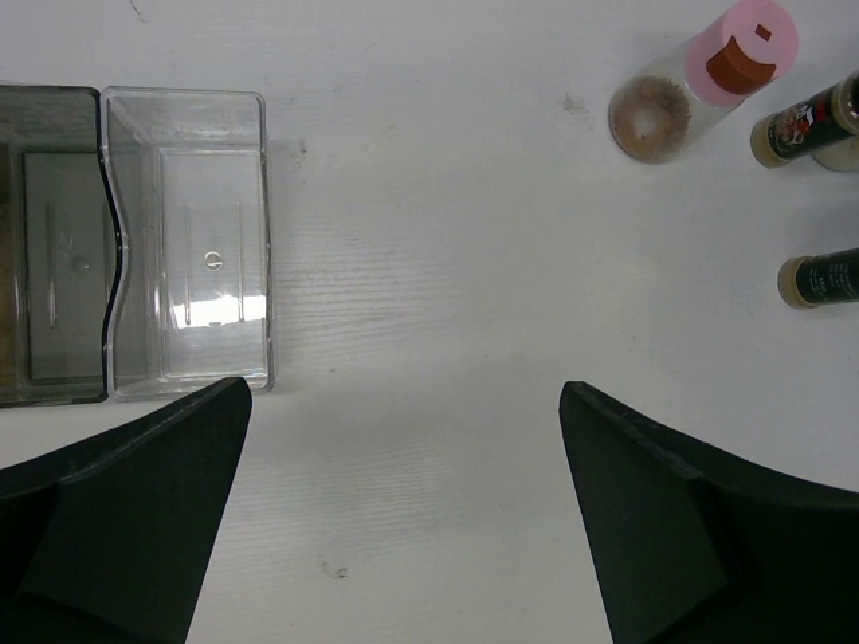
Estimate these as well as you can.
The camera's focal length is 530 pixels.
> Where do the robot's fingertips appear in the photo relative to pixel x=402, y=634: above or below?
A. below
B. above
B
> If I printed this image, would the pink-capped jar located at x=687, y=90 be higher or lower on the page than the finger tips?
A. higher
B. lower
A
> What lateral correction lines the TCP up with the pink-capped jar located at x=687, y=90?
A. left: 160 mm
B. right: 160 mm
B
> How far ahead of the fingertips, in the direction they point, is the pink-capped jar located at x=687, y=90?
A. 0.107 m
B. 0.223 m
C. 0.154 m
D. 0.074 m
B
